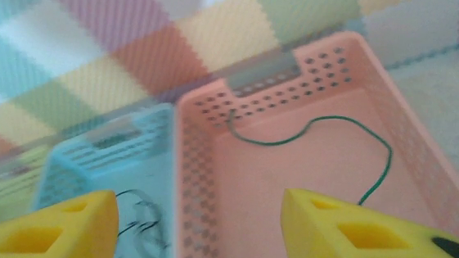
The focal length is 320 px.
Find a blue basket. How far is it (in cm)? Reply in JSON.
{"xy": [125, 156], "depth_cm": 45.8}
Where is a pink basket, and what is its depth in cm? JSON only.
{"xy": [232, 181], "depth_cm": 37.3}
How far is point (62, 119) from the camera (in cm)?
46.4
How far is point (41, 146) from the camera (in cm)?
47.8
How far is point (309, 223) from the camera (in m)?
0.07
